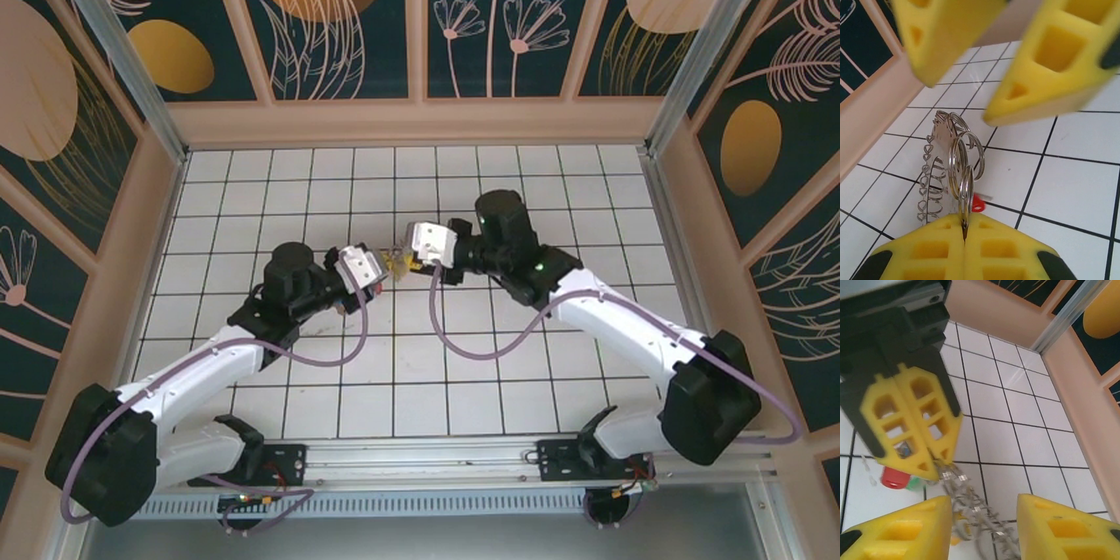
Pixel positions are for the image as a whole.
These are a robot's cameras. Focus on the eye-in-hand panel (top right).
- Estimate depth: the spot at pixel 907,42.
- roughly 78 mm
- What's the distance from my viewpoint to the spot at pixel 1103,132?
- roughly 351 mm
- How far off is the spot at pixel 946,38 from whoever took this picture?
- roughly 84 mm
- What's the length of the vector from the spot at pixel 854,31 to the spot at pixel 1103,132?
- roughly 563 mm
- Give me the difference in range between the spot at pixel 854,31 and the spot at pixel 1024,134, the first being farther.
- roughly 120 mm
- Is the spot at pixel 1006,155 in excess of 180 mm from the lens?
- yep
